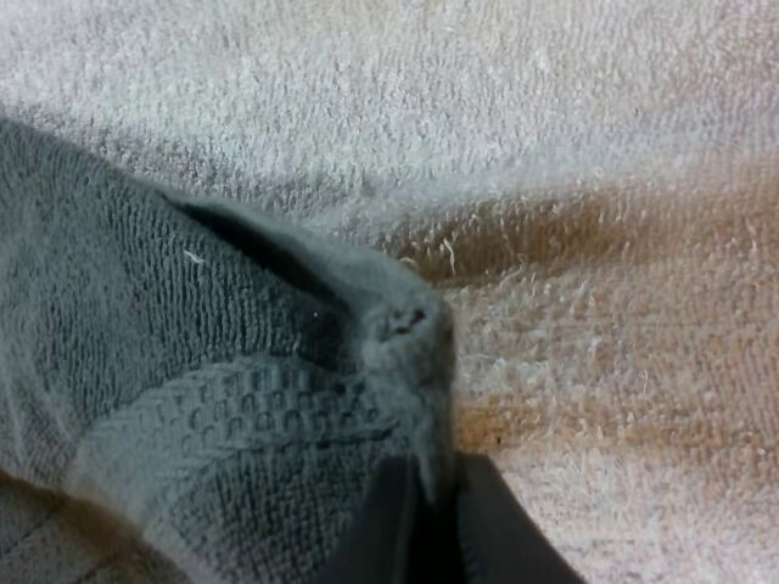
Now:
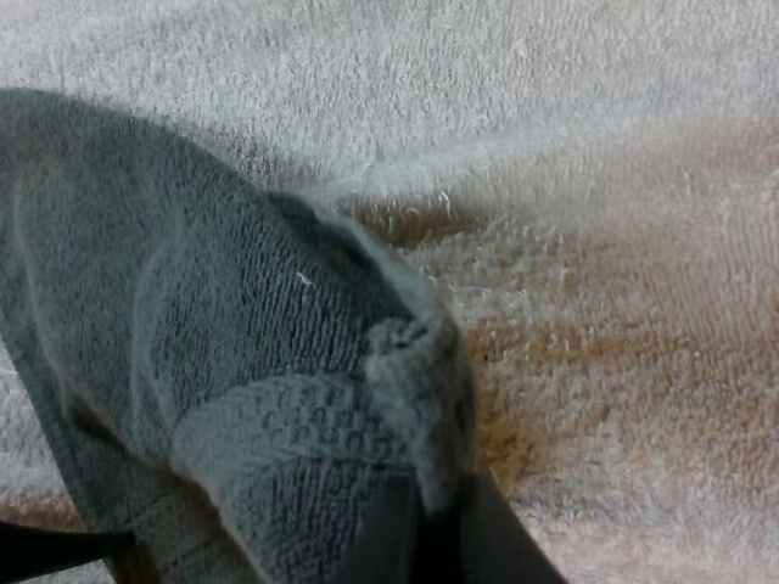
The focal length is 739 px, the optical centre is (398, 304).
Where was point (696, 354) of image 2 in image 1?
[760, 451]
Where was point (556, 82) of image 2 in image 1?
[587, 104]
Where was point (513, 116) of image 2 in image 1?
[531, 145]
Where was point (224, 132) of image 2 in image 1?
[176, 152]
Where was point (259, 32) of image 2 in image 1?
[216, 29]
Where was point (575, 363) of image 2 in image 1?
[608, 453]
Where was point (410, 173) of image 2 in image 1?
[405, 214]
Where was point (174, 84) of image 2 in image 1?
[114, 91]
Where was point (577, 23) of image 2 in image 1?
[613, 30]
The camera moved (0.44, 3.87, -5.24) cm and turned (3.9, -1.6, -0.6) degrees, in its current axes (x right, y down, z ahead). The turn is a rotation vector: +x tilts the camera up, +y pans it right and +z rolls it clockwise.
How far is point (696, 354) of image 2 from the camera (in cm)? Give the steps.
Match in image 1: (760, 451)
Lens distortion: small
Without the rotation = (760, 451) rotated by (-3.9, 1.6, 0.6) degrees = (790, 511)
Parallax in y = 511 − 354 = 157 px
Pixels from centre = 511 − 304 = 207 px
Depth = (focal length × move down − pixels from centre × move ahead) / parallax = (739 × 3.87 − 207 × (-5.24)) / 157 = (2859.93 − (-1084.68)) / 157 = 3944.61 / 157 = 25.1 cm
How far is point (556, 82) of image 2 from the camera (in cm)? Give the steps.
Match in image 1: (587, 104)
Lens distortion: small
Without the rotation = (587, 104) rotated by (-3.9, 1.6, 0.6) degrees = (608, 158)
Parallax in y = 158 − 82 = 76 px
Pixels from centre = 158 − 304 = -146 px
Depth = (focal length × move down − pixels from centre × move ahead) / parallax = (739 × 3.87 − (-146) × (-5.24)) / 76 = (2859.93 − 765.04) / 76 = 2094.89 / 76 = 27.6 cm
